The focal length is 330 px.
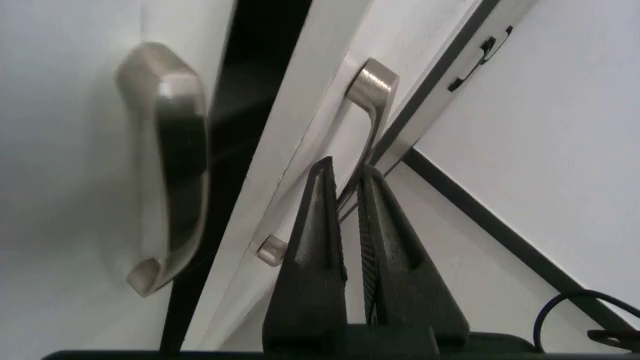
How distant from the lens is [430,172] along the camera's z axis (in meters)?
1.149

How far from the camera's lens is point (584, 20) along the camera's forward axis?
75.6cm

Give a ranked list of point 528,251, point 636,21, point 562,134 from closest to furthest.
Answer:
point 636,21 → point 562,134 → point 528,251

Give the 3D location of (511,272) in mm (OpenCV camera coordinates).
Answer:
(645, 297, 1075)

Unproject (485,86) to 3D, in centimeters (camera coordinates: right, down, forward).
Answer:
(48.2, -27.9, 93.1)

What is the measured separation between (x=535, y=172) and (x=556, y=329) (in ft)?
1.541

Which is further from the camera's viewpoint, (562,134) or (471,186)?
(471,186)

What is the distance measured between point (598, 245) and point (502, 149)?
410 millimetres

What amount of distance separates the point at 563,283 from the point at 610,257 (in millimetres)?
157

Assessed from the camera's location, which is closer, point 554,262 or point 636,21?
point 636,21

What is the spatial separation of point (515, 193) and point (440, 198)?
235 millimetres

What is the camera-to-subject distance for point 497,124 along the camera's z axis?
963 millimetres

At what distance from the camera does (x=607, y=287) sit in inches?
40.10

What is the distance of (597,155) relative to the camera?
86.9 cm

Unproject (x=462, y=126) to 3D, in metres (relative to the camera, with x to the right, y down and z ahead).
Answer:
(0.454, -0.179, 1.020)

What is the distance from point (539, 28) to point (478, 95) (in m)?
0.213

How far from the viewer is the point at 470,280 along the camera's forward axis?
102.0 centimetres

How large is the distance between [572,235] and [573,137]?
325mm

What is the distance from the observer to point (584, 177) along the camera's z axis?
90.9cm

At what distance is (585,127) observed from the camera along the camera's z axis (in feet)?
2.801

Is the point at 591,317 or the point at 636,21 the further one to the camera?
the point at 591,317

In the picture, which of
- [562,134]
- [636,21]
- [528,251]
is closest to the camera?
[636,21]

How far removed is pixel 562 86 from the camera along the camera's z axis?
837mm
